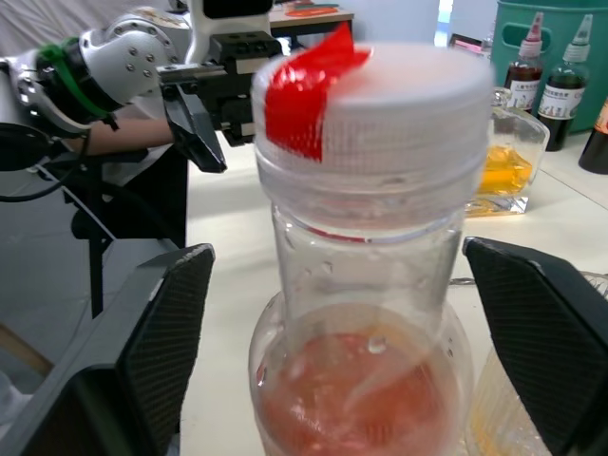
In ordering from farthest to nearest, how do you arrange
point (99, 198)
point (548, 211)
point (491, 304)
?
point (99, 198) > point (548, 211) > point (491, 304)

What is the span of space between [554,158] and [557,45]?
13.0cm

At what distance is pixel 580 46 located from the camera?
40.4 cm

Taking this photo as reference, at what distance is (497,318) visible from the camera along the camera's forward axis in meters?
0.09

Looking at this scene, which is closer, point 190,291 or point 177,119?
point 190,291

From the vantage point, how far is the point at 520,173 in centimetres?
33.8

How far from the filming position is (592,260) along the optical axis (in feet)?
0.99

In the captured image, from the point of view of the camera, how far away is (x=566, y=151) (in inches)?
18.14

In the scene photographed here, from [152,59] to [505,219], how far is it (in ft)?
1.11

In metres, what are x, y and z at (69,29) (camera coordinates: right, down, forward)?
(-0.463, -0.384, 0.729)

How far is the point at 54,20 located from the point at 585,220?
914mm

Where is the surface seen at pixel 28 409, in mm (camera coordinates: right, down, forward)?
(-38, 25, 50)

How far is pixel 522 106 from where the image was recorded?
45.9cm

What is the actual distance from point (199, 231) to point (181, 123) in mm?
178

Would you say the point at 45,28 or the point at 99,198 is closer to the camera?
the point at 45,28

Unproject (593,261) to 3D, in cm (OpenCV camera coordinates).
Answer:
(23.4, 3.0, 30.1)

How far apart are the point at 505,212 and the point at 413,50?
0.34 meters

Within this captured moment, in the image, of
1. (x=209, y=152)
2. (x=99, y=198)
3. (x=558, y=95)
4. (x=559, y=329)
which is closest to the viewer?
(x=559, y=329)

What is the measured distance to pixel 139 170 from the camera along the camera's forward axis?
3.066ft

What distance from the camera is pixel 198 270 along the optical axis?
0.09 meters

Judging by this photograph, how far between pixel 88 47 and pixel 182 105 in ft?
0.45

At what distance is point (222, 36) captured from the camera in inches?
8.71

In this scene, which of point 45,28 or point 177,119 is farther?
point 45,28
